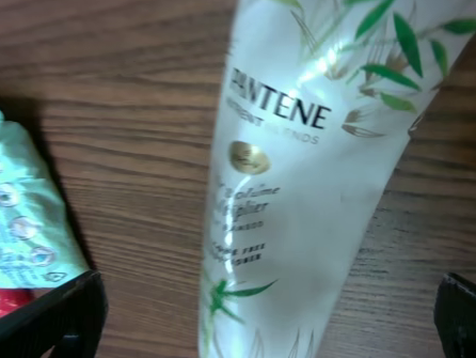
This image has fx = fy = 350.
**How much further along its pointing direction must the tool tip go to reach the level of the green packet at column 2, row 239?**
approximately 2.8in

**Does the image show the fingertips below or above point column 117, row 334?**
above

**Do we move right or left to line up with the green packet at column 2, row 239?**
left

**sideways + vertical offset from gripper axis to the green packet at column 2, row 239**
5.4in to the left / 1.5in down

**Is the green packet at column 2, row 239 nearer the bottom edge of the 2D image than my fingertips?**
no

